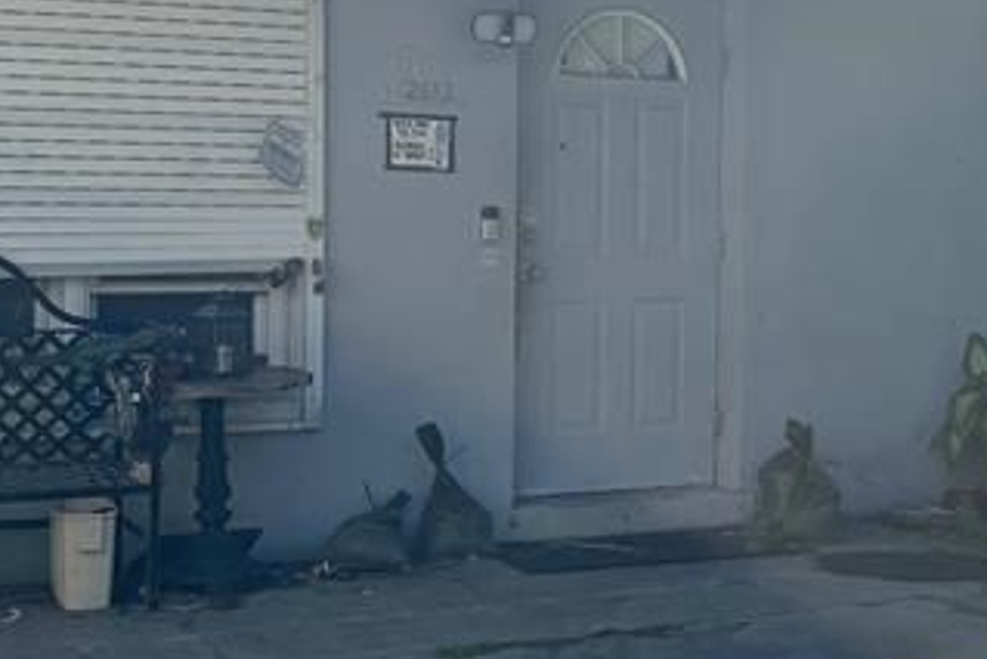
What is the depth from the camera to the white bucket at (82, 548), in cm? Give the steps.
Edge pixels: (82, 498), (82, 612)
Real size parallel to the image plane: about 39.0 cm
Apparent size = 612 - 498 = 114 px
Focal length: about 1750 px
Distance from the camera = focal length * real size / apparent size = 1750 * 39.0 / 114 = 598.7 cm
